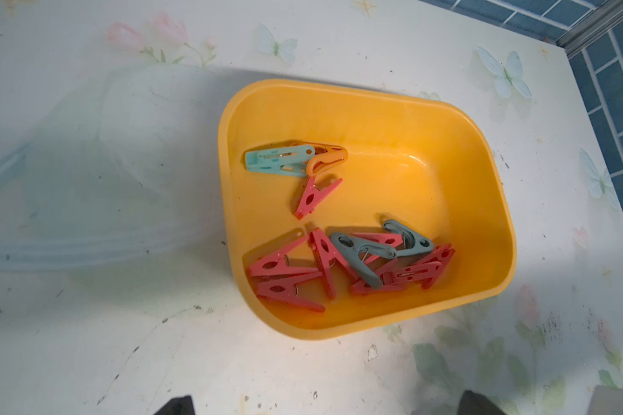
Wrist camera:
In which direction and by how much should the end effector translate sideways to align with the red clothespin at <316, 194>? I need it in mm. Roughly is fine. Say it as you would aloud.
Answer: eight millimetres left
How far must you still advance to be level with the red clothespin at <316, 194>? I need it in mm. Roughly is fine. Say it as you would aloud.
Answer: one hundred seventy-seven millimetres
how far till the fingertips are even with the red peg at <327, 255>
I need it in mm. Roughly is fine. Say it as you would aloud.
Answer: one hundred forty-six millimetres
